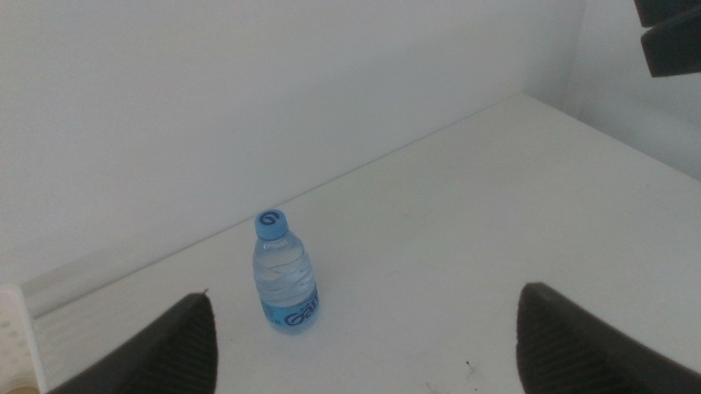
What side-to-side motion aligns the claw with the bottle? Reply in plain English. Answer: The lateral offset of the bottle from the gripper fingertips is 7.2 cm left.
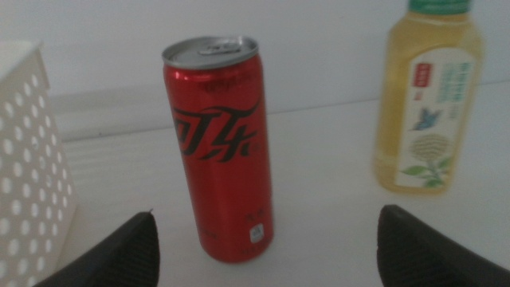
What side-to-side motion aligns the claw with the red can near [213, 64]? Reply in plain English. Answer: The lateral offset of the red can from the gripper fingertips is 2.4 cm left.
